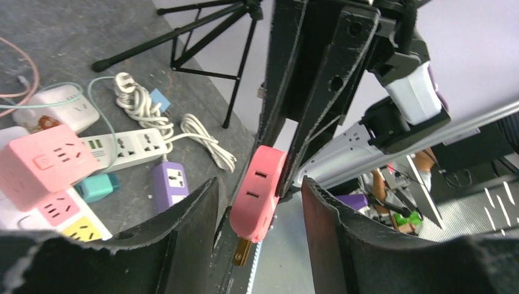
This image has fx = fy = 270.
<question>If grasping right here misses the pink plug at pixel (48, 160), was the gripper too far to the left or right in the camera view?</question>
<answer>Right</answer>
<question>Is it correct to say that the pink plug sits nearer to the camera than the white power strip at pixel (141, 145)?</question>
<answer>Yes</answer>
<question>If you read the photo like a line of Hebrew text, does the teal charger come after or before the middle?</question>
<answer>After</answer>
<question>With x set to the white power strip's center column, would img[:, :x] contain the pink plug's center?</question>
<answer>Yes</answer>
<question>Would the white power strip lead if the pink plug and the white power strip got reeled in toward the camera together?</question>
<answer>No</answer>
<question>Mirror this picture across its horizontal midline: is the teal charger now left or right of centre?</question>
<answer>Left</answer>
